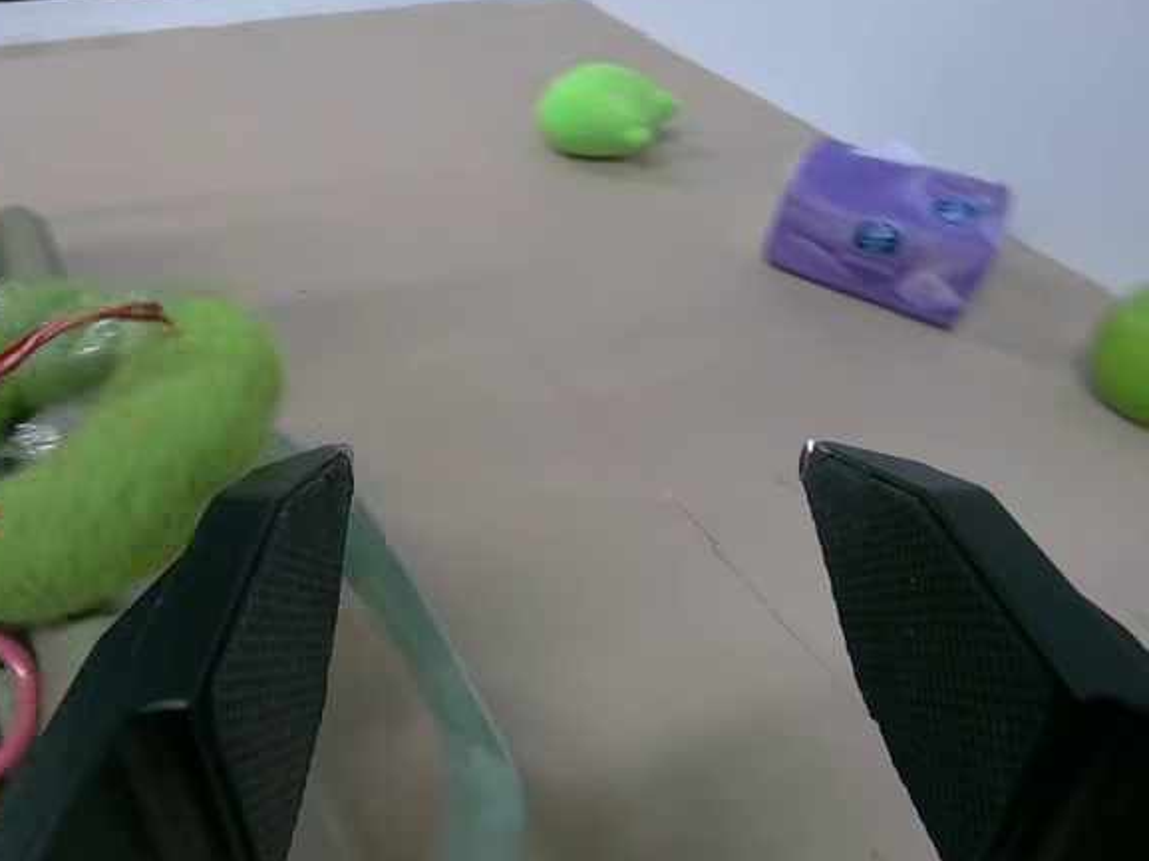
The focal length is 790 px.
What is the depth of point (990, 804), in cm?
6.6
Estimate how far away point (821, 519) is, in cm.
10.1
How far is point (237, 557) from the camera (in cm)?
7.0
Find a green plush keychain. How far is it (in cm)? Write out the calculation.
Position in the image: (603, 112)
Edges: (559, 76), (644, 147)
Span in the image = √((644 - 559)² + (147 - 76)²) = 111 px
Physical span ≈ 8.0 cm
Distance = focal length × physical span / span in the image = 790 × 8.0 / 111 = 56.9 cm
